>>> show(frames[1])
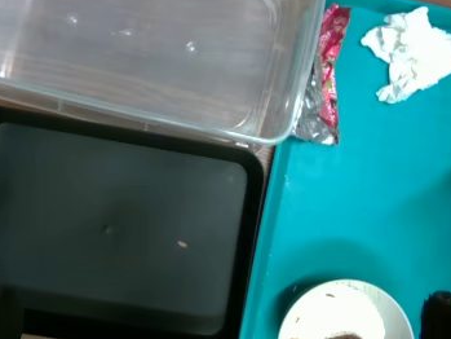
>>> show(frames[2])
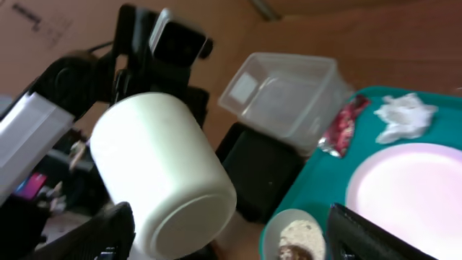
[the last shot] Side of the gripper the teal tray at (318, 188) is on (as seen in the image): right
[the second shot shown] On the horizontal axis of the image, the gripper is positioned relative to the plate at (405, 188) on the left.
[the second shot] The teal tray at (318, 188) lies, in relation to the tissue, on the left side of it in the image.
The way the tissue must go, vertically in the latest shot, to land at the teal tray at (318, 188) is down.
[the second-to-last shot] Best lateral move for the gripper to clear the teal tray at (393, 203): left.
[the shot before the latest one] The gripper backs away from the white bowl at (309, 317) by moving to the left.
